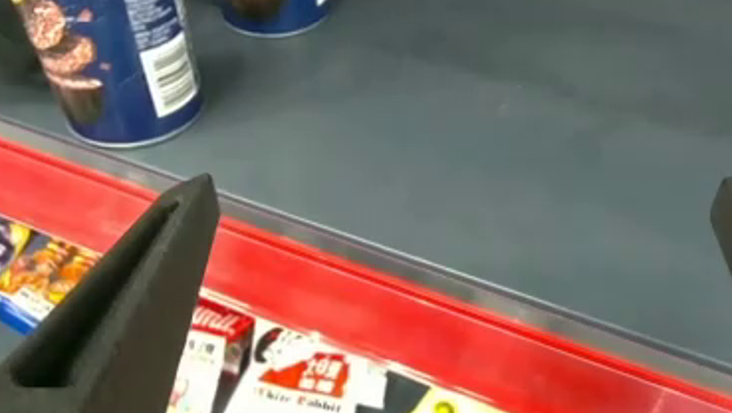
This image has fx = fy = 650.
Comparing point <22, 273> with point <94, 191>, the object at greater depth is point <22, 273>.
Straight-line distance, point <94, 191> to point <22, 273>: 538 millimeters.
Between point <239, 362> and point <651, 26>, the one that lies farther from the camera is point <239, 362>.
In the real scene, point <239, 362> and point <721, 114> are separated by 510 millimeters, point to point.
